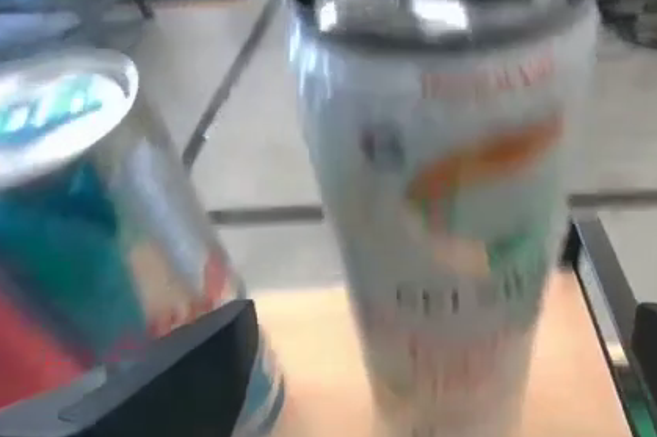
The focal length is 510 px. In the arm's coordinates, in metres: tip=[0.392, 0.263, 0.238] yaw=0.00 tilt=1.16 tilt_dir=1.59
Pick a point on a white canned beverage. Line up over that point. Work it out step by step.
White canned beverage: at (444, 184)
Where the gripper would land: (448, 323)
Error right in the picture ≈ -0.001 m
Error up in the picture ≈ 0.003 m
Picture right, in the arm's axes = (cos(yaw), sin(yaw)) = (cos(0.00), sin(0.00)) = (1.000, 0.000)
Picture up, in the arm's axes = (-sin(yaw), cos(yaw)) = (0.000, 1.000)
Move = error right × picture right + error up × picture up = -0.001 × (1.000, 0.000) + 0.003 × (0.000, 1.000) = (-0.001, 0.003) m
New position = tip + move = (0.392, 0.263) + (-0.001, 0.003) = (0.391, 0.266) m
Length of the move = √((-0.001)² + 0.003²) = 0.003 m
Lined up before the move (within 0.02 m)? 0.003 < 0.02, so yes
